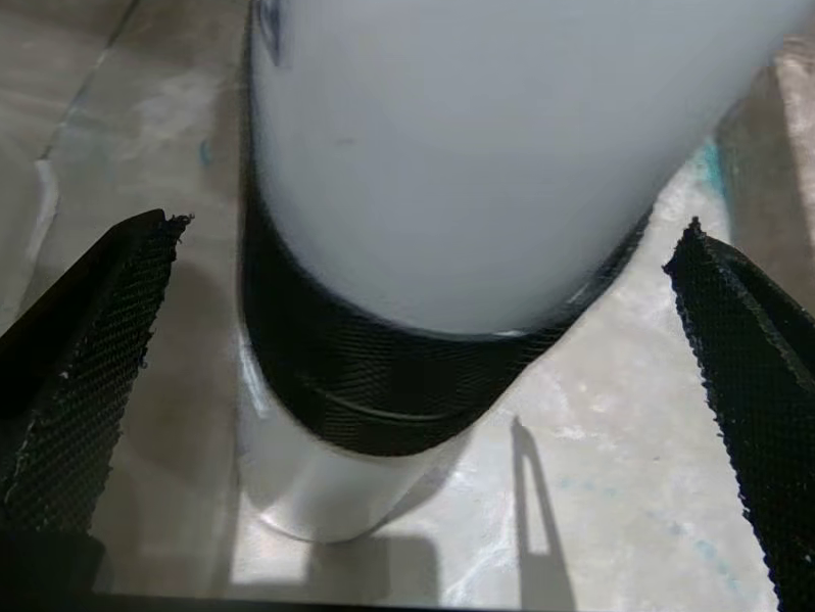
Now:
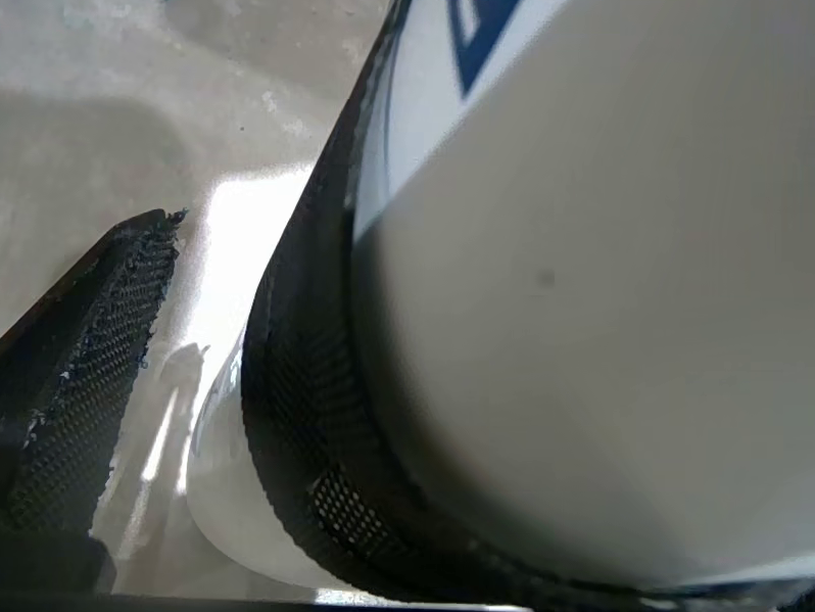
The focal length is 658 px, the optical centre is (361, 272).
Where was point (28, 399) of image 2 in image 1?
on the gripper
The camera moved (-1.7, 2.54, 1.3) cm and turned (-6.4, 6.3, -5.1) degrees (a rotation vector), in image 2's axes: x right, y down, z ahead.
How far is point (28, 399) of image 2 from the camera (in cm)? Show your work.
Match in image 1: it moves with the camera, so can't triangulate
Depth by eye: about 8.0 cm
